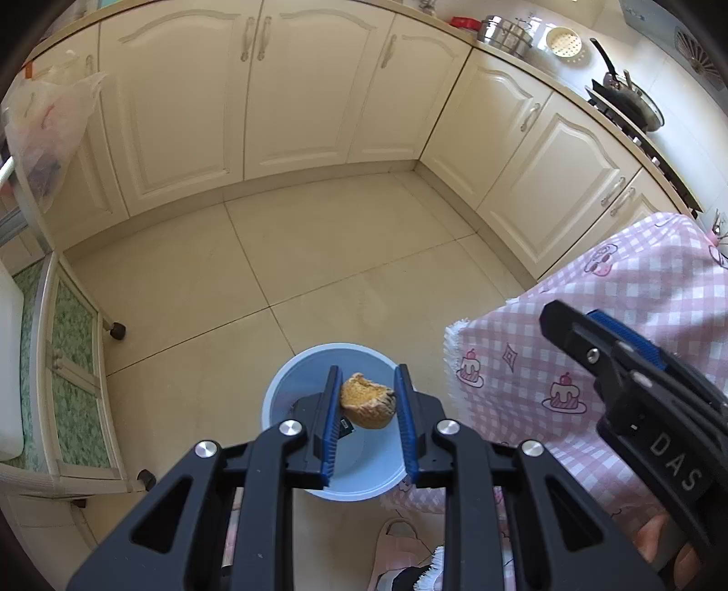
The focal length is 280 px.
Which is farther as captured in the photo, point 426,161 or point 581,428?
point 426,161

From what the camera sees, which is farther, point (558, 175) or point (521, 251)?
point (521, 251)

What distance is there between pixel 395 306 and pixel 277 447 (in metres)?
0.794

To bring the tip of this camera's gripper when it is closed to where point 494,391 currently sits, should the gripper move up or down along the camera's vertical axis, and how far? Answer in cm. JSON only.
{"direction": "down", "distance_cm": 7.9}

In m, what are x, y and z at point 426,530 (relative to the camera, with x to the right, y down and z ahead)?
(0.148, 0.562, 0.513)

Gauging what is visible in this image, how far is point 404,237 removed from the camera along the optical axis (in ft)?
3.404

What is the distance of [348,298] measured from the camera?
826 millimetres

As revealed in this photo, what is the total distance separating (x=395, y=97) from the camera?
0.870 m

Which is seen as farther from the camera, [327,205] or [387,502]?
[327,205]

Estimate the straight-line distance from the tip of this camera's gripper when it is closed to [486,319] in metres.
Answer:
0.265

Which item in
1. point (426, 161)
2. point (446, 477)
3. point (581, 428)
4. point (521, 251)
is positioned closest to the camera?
point (446, 477)

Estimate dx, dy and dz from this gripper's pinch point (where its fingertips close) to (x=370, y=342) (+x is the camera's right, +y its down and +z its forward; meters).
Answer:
(0.010, 0.072, 0.639)

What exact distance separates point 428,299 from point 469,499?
2.880ft

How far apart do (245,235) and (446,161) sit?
0.952m

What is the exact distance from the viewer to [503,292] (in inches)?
40.95

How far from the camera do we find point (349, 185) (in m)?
1.123

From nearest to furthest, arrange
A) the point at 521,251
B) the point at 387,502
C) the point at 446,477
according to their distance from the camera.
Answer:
the point at 446,477 → the point at 387,502 → the point at 521,251

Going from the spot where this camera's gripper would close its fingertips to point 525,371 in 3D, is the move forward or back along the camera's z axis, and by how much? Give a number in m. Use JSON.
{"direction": "forward", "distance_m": 0.147}

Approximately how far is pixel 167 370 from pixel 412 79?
1263 millimetres

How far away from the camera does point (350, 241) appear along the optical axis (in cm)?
94.9

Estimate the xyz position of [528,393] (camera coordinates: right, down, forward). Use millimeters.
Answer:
(186, 103, 271)

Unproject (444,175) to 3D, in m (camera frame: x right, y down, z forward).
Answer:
(0.372, -0.618, 1.210)

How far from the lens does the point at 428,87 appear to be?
88.4cm

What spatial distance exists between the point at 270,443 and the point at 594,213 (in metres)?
1.110

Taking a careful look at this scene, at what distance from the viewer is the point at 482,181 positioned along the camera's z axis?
3.473 ft

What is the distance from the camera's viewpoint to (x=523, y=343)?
0.925 ft

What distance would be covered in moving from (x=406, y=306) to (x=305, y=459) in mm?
810
